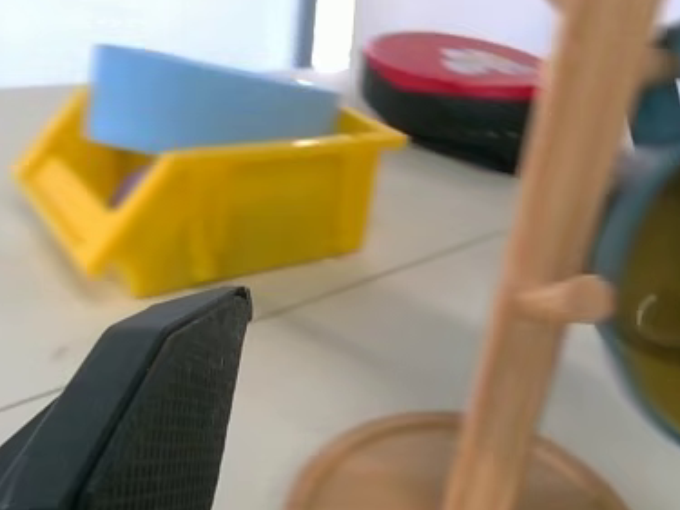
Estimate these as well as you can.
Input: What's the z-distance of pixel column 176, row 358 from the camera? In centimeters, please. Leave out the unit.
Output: 7.9
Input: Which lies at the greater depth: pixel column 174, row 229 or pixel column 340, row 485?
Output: pixel column 174, row 229
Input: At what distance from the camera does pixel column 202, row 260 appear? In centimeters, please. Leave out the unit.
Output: 38.1
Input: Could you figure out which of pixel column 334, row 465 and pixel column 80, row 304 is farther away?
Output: pixel column 80, row 304
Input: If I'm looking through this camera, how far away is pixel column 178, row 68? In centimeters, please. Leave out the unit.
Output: 37.8
